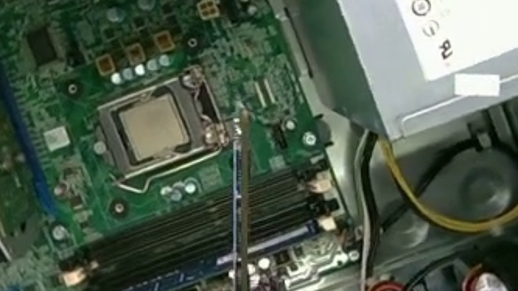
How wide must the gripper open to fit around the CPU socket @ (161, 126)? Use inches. 2.6 in.
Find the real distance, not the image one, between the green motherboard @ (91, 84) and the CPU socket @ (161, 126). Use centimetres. 4.8 cm.
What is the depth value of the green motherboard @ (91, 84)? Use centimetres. 36.1 cm.
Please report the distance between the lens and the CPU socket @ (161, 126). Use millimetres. 355 mm.
